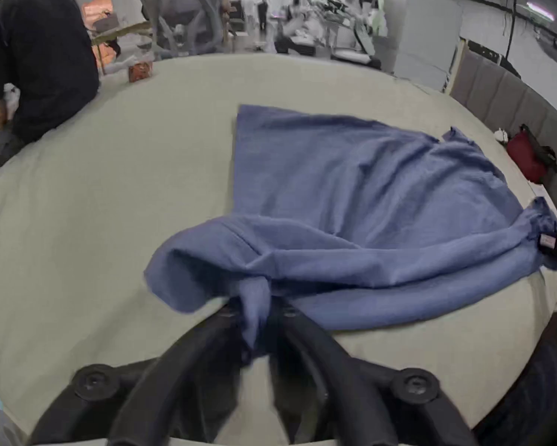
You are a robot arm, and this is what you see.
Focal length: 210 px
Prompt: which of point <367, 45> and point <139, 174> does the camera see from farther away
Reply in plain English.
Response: Point <367, 45> is deeper.

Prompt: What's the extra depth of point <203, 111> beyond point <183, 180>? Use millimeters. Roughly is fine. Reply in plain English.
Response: Point <203, 111> sits 108 mm further back.

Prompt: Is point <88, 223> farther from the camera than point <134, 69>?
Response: no

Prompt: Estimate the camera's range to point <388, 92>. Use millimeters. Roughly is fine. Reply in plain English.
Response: It's about 554 mm away.

